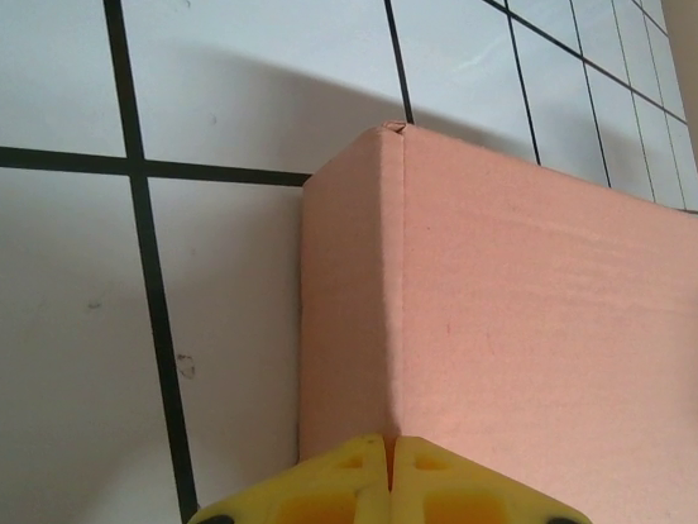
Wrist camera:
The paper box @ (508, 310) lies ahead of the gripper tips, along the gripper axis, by 44 mm.
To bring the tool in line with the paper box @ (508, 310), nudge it right.
